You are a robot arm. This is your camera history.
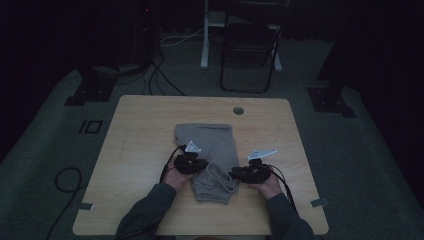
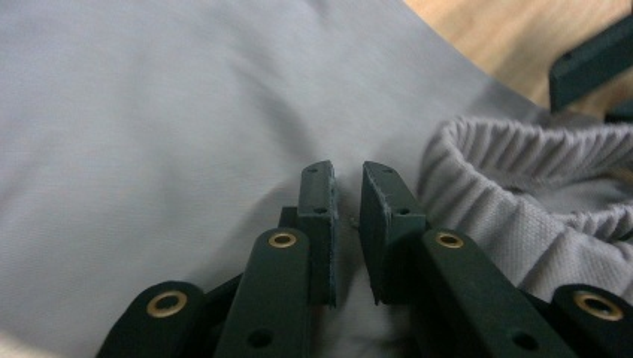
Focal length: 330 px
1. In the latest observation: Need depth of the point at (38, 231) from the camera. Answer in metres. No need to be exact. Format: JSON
{"answer_m": 0.11}
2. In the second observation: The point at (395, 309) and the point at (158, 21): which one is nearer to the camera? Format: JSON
{"answer": "point at (395, 309)"}
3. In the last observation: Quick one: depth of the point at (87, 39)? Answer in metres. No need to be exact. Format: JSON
{"answer_m": 0.14}
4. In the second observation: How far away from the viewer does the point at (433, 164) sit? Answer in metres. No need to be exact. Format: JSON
{"answer_m": 0.13}
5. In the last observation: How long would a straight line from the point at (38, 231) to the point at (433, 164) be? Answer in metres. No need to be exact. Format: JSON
{"answer_m": 0.14}
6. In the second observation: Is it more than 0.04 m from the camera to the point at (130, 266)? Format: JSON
{"answer": true}
